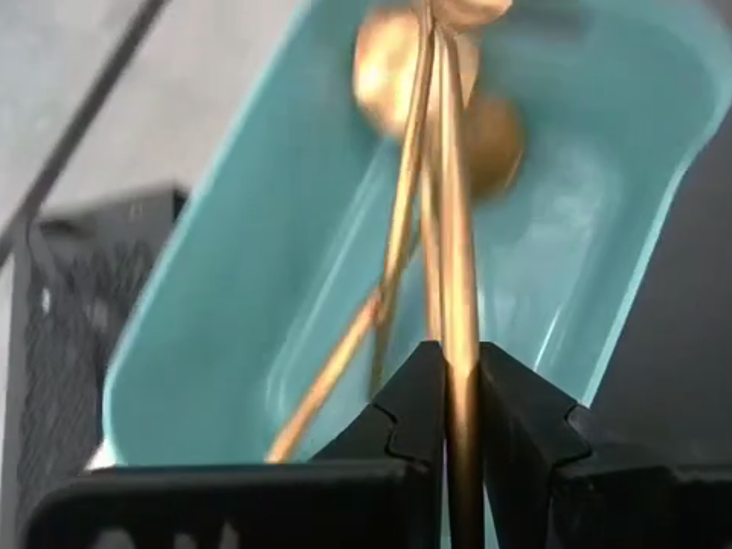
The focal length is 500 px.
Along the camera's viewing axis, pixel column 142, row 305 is seven inches out.
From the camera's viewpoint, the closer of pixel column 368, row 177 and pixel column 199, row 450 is pixel column 199, row 450.
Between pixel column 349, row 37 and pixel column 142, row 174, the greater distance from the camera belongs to pixel column 142, row 174.
